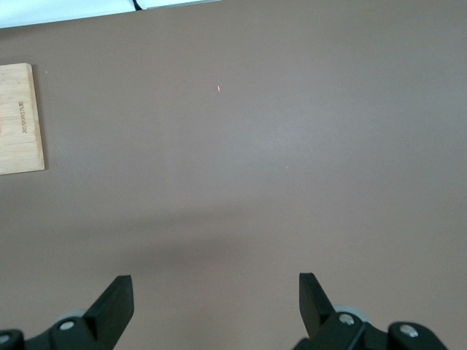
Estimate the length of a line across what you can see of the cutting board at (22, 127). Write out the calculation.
Physical span ~ 24.4 cm
Edge pixels: (22, 63), (22, 171)
Span in the image = 171 - 63 = 108 px
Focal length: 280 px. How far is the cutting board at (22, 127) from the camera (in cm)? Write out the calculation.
Depth = focal length * physical span / span in the image = 280 * 24.4 / 108 = 63.3 cm
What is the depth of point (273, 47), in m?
0.622
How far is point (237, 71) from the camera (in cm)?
62.6
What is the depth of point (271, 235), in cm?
63.6
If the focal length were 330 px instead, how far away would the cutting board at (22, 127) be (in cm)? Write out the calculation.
Depth = focal length * physical span / span in the image = 330 * 24.4 / 108 = 74.6 cm
